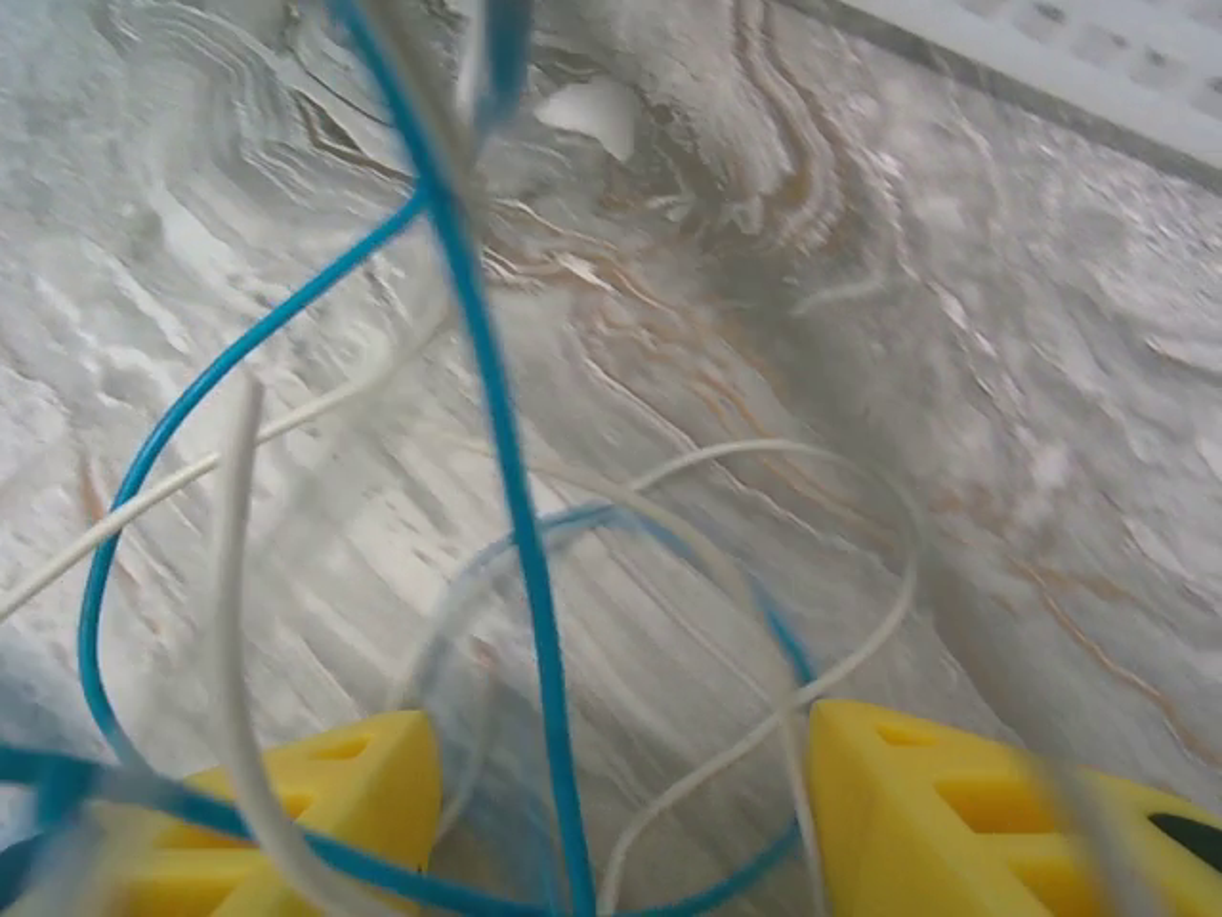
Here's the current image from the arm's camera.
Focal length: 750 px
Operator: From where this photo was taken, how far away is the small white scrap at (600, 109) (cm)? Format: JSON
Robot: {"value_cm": 14.7}
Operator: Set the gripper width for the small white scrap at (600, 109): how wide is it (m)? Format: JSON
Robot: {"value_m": 0.018}
